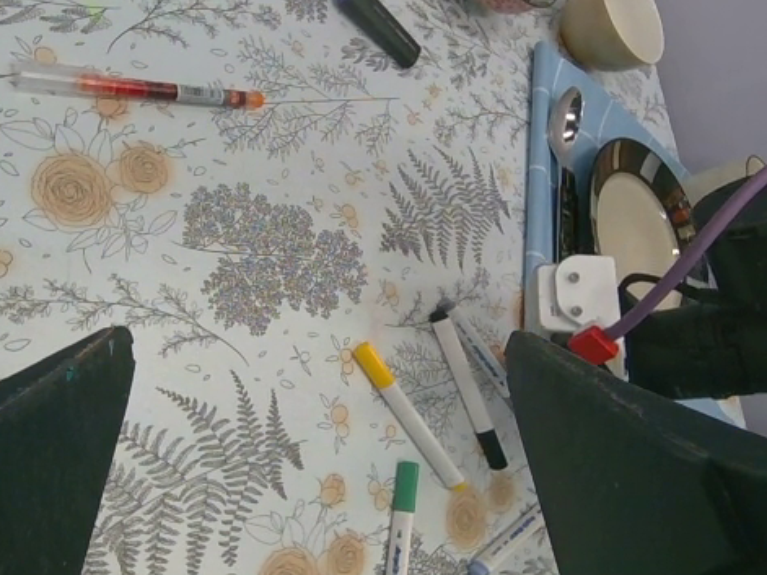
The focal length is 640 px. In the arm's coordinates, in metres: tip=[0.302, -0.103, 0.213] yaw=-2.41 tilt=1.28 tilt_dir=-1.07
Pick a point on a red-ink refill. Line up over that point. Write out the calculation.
Red-ink refill: at (134, 87)
Spot straight below the gripper: (68, 409)
Gap right in the image ≈ 0.007 m
Gap up in the image ≈ 0.168 m
Image right, in the arm's axes = (cos(yaw), sin(yaw)) = (cos(-2.41), sin(-2.41)) = (-0.744, -0.668)
Image up, in the arm's axes = (-sin(yaw), cos(yaw)) = (0.668, -0.744)
Move = gap right · image right + gap up · image up = 0.007 · (-0.744, -0.668) + 0.168 · (0.668, -0.744) = (0.107, -0.130) m
New position = tip + move = (0.302, -0.103) + (0.107, -0.130) = (0.409, -0.233) m
Distance to move = √(0.107² + (-0.130)²) = 0.168 m
Lined up before the move (within 0.02 m)? 0.168 ≥ 0.02, so no
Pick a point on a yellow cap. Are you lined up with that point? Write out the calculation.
Yellow cap: at (373, 362)
Spot straight below the gripper: (68, 409)
Gap right in the image ≈ 0.178 m
Gap up in the image ≈ 0.040 m
Image right, in the arm's axes = (cos(yaw), sin(yaw)) = (cos(-2.41), sin(-2.41)) = (-0.744, -0.668)
Image up, in the arm's axes = (-sin(yaw), cos(yaw)) = (0.668, -0.744)
Move = gap right · image right + gap up · image up = 0.178 · (-0.744, -0.668) + 0.040 · (0.668, -0.744) = (-0.106, -0.149) m
New position = tip + move = (0.302, -0.103) + (-0.106, -0.149) = (0.196, -0.252) m
Distance to move = √((-0.106)² + (-0.149)²) = 0.183 m
Lined up (within 0.02 m)? 0.183 ≥ 0.02, so no
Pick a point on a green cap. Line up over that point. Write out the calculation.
Green cap: at (406, 482)
Spot straight below the gripper: (68, 409)
Gap right in the image ≈ 0.207 m
Gap up in the image ≈ -0.033 m
Image right, in the arm's axes = (cos(yaw), sin(yaw)) = (cos(-2.41), sin(-2.41)) = (-0.744, -0.668)
Image up, in the arm's axes = (-sin(yaw), cos(yaw)) = (0.668, -0.744)
Move = gap right · image right + gap up · image up = 0.207 · (-0.744, -0.668) + (-0.033) · (0.668, -0.744) = (-0.176, -0.114) m
New position = tip + move = (0.302, -0.103) + (-0.176, -0.114) = (0.126, -0.217) m
Distance to move = √((-0.176)² + (-0.114)²) = 0.210 m
Lined up before the move (within 0.02 m)? 0.210 ≥ 0.02, so no
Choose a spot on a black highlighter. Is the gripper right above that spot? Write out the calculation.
Black highlighter: at (370, 12)
Spot straight below the gripper: (68, 409)
Gap right in the image ≈ 0.168 m
Gap up in the image ≈ 0.292 m
Image right, in the arm's axes = (cos(yaw), sin(yaw)) = (cos(-2.41), sin(-2.41)) = (-0.744, -0.668)
Image up, in the arm's axes = (-sin(yaw), cos(yaw)) = (0.668, -0.744)
Move = gap right · image right + gap up · image up = 0.168 · (-0.744, -0.668) + 0.292 · (0.668, -0.744) = (0.070, -0.329) m
New position = tip + move = (0.302, -0.103) + (0.070, -0.329) = (0.372, -0.432) m
Distance to move = √(0.070² + (-0.329)²) = 0.336 m
Lined up (within 0.02 m)? 0.336 ≥ 0.02, so no
